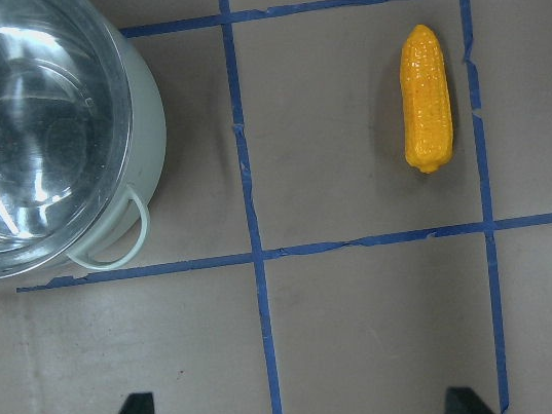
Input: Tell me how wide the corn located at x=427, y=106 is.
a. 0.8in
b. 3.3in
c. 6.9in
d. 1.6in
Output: d
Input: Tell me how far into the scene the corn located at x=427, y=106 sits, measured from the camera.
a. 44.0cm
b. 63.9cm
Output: a
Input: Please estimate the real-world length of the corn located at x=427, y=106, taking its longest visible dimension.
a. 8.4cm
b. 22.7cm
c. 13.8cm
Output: c
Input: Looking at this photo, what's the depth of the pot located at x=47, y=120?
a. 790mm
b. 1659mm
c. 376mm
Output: c
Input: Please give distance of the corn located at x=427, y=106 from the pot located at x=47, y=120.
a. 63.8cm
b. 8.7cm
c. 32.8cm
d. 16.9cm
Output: c
